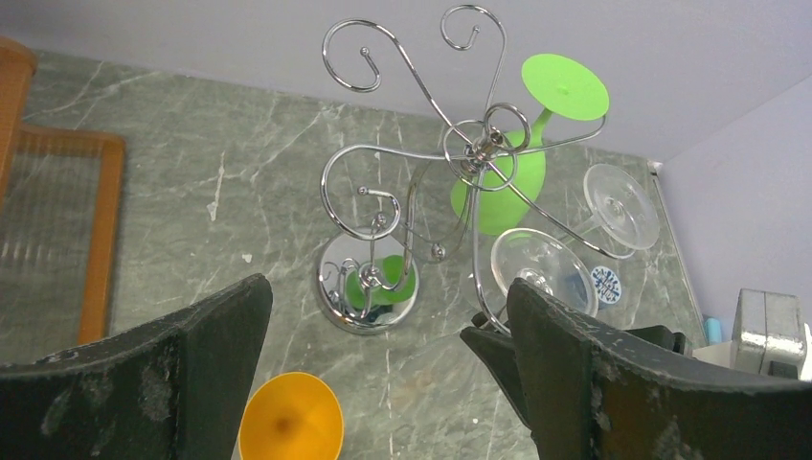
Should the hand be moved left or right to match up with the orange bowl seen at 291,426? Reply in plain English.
Pretty sure it's left.
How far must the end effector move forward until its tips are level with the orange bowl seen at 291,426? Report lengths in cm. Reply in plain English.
2.3 centimeters from the fingertips.
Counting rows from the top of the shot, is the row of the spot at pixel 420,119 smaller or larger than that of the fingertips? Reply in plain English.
The row number is smaller for the spot at pixel 420,119.
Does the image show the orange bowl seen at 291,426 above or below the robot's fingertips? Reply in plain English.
The orange bowl seen at 291,426 appears below the robot's fingertips in the image.
